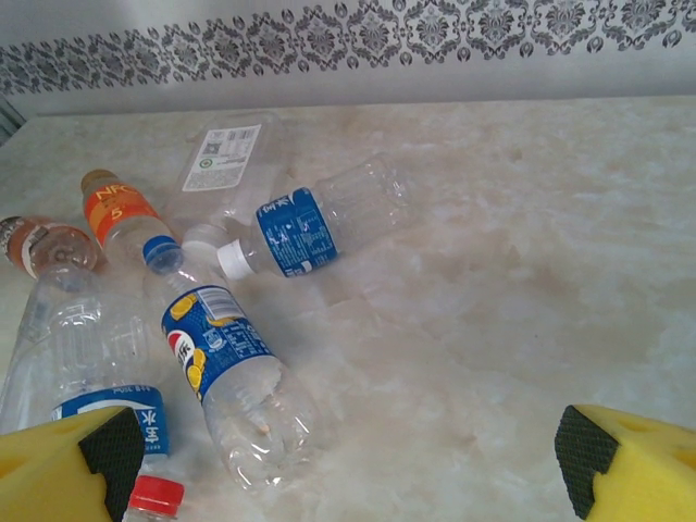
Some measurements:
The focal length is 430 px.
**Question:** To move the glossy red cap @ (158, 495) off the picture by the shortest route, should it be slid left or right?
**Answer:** Left.

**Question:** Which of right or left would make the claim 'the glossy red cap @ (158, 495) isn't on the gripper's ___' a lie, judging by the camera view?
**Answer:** Left.

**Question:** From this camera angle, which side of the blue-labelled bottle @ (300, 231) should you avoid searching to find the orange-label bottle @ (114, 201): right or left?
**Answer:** Right.

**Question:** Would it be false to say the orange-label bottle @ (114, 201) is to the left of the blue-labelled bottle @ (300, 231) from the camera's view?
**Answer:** No.

